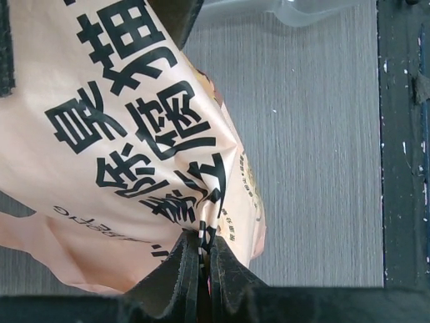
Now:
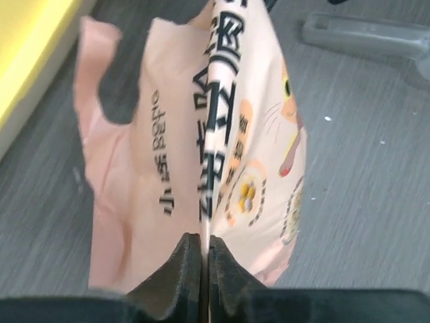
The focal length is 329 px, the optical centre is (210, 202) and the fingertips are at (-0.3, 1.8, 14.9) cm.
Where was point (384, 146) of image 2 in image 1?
[277, 114]
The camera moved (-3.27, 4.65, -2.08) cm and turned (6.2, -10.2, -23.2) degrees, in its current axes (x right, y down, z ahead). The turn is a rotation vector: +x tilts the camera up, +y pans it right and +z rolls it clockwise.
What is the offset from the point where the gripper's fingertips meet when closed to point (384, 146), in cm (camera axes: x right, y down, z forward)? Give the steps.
Match in image 1: (277, 114)
Lens distortion: small
Without the rotation = (277, 114) rotated by (-6.2, 10.2, 23.2) degrees = (362, 193)
Parallax in y = 193 − 146 = 47 px
Pixels from centre = 193 − 202 = -9 px
Depth = (focal length × move down − pixels from centre × move ahead) ÷ parallax = (329 × 4.65 − (-9) × (-2.08)) ÷ 47 = (1529.85 − 18.72) ÷ 47 = 1511.13 ÷ 47 = 32.2 cm
Right of the camera ≈ 17.3 cm
Down from the camera ≈ -5.5 cm
Offset = (right, down, depth) − fingertips = (17.3, -5.5, 32.2) − (-0.3, 1.8, 14.9) = (17.6, -7.3, 17.3) cm
Would the fingertips close on that exact spot? no
